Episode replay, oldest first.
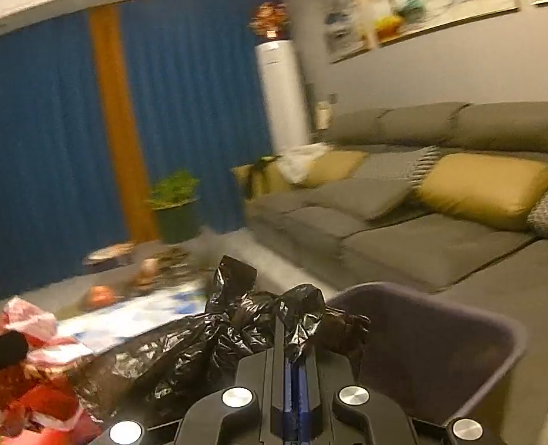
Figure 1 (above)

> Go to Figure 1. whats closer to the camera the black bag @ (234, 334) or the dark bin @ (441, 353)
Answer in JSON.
{"answer": "black bag"}
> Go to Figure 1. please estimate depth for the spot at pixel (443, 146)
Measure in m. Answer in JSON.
{"answer_m": 1.86}
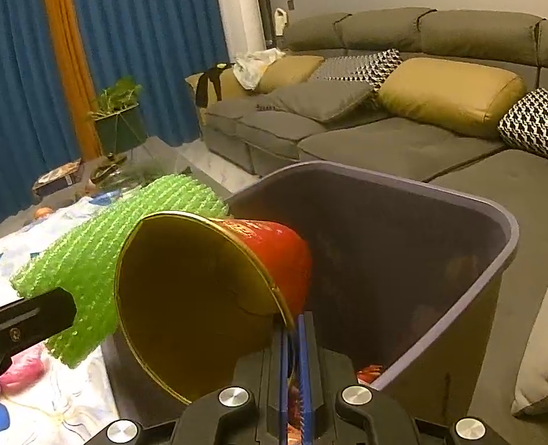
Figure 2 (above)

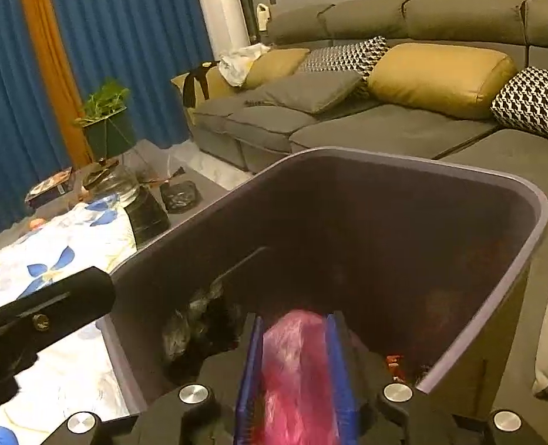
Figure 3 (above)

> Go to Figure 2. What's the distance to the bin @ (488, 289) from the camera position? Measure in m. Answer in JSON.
{"answer_m": 0.15}
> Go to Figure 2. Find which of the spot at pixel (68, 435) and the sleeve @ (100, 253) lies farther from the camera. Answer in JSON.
{"answer": "spot at pixel (68, 435)"}
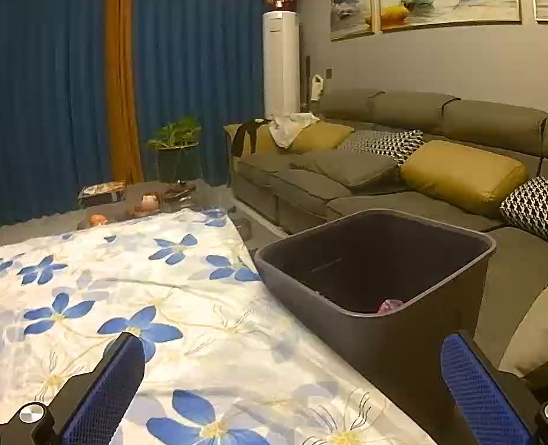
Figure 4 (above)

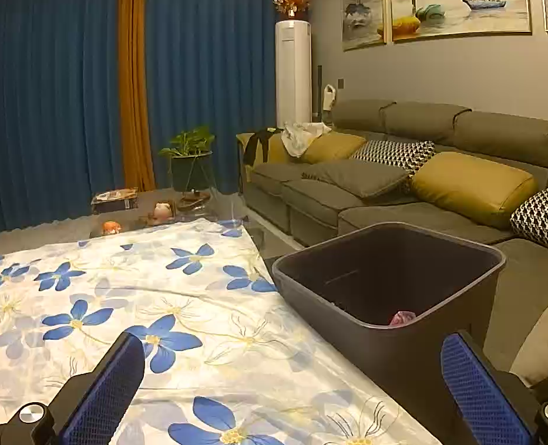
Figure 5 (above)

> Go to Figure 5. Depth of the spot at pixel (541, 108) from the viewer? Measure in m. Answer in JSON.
{"answer_m": 1.51}
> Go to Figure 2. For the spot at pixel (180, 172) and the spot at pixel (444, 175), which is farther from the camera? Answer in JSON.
{"answer": "spot at pixel (180, 172)"}
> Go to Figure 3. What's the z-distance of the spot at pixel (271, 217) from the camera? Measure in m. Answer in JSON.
{"answer_m": 0.32}
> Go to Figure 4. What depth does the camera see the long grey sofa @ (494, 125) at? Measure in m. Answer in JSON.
{"answer_m": 1.60}
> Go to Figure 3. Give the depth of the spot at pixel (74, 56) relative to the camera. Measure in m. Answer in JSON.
{"answer_m": 2.52}
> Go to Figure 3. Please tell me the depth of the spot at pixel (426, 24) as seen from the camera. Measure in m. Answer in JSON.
{"answer_m": 1.47}
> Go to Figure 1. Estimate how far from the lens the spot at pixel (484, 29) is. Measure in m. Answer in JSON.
{"answer_m": 1.53}
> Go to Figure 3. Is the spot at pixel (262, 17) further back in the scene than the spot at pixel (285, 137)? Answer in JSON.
{"answer": true}
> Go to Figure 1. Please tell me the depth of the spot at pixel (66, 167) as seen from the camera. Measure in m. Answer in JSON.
{"answer_m": 2.86}
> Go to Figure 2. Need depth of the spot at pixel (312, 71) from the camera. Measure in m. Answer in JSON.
{"answer_m": 2.13}
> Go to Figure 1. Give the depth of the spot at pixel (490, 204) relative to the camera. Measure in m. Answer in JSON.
{"answer_m": 1.30}
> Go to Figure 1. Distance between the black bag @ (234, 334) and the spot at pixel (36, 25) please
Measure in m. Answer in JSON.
{"answer_m": 3.77}
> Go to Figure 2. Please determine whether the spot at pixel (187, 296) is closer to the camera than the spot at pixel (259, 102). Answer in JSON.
{"answer": true}
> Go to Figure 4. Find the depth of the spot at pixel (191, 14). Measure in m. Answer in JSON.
{"answer_m": 3.01}
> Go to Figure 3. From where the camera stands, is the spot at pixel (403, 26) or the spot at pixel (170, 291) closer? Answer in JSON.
{"answer": "spot at pixel (170, 291)"}
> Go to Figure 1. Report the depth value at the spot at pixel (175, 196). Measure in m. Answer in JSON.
{"answer_m": 1.48}
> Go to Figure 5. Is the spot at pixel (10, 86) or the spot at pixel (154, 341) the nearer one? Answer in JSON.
{"answer": "spot at pixel (154, 341)"}
